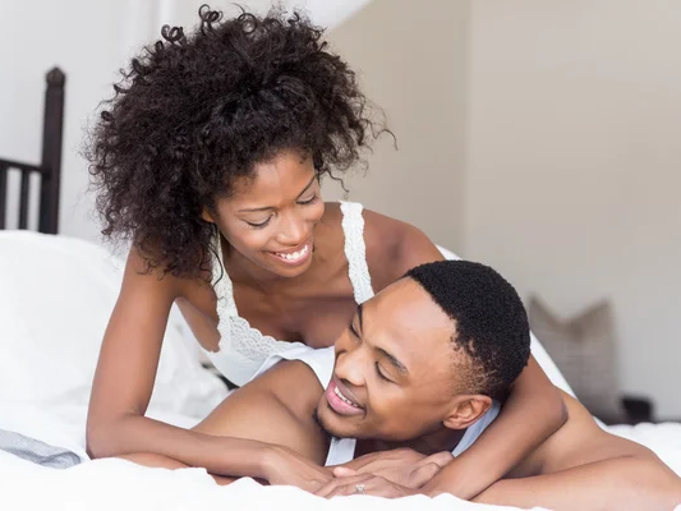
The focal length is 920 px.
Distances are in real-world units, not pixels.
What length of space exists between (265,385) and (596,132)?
293 cm

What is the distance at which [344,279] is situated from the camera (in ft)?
5.05

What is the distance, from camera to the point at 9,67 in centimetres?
242

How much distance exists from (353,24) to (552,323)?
146 centimetres

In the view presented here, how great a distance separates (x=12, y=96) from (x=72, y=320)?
29.6 inches

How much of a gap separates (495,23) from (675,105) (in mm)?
976

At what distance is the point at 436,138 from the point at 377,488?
313cm

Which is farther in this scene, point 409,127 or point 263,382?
point 409,127

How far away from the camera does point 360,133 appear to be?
5.01 feet

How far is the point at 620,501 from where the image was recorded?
1.10 meters

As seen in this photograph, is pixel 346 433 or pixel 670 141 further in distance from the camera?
pixel 670 141

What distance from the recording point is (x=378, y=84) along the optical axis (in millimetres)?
3671

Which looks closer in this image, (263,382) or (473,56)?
(263,382)

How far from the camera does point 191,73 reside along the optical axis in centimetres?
131

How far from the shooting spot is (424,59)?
159 inches

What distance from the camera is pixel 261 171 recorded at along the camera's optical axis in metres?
1.26

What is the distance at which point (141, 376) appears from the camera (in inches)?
52.4

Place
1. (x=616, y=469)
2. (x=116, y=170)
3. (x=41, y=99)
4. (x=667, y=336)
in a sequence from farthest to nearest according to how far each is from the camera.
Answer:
(x=667, y=336) → (x=41, y=99) → (x=116, y=170) → (x=616, y=469)

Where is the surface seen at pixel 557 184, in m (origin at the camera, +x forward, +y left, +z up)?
(4.07, -0.96, 0.31)

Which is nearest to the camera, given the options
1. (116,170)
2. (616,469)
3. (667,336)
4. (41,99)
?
(616,469)

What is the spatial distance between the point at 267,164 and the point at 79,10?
1.58 metres

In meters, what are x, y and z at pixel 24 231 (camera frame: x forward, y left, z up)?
(2.11, 0.72, 0.05)

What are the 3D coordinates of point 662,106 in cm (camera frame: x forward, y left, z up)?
(379, -133, 61)
